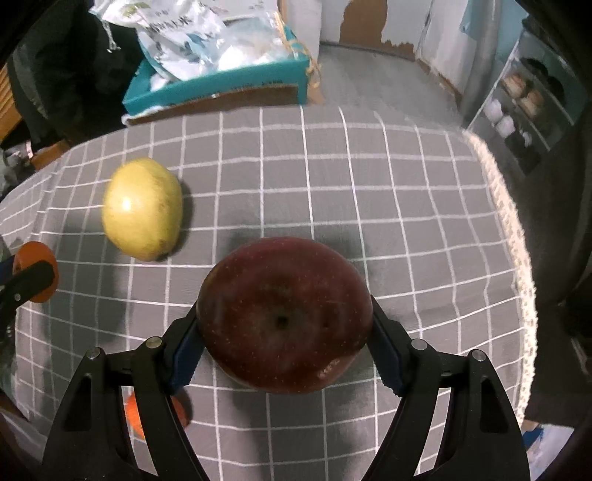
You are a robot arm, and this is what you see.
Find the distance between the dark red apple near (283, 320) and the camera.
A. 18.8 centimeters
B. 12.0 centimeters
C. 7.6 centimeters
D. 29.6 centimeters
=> C. 7.6 centimeters
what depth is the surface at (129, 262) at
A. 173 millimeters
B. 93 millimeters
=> A. 173 millimeters
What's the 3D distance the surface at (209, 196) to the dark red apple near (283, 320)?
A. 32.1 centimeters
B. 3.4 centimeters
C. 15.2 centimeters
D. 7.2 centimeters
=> C. 15.2 centimeters
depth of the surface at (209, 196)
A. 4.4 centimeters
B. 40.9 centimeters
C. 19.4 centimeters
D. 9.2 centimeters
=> C. 19.4 centimeters
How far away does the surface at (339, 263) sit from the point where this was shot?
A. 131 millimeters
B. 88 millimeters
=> B. 88 millimeters
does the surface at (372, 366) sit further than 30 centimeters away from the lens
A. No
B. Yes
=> A. No
